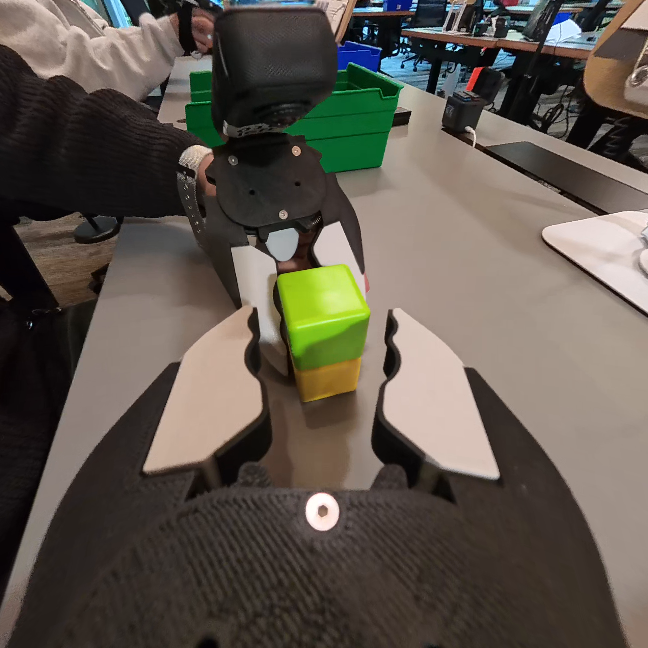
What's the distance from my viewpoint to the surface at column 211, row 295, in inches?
Maybe 10.2 in.
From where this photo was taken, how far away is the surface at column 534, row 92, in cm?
178.3 cm from the camera.
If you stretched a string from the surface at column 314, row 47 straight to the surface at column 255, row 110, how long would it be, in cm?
Best guess: 3.0 cm.
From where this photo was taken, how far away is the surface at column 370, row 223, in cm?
It's roughly 33.8 cm from the lens.
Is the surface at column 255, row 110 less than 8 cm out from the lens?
no
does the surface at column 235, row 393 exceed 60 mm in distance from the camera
yes
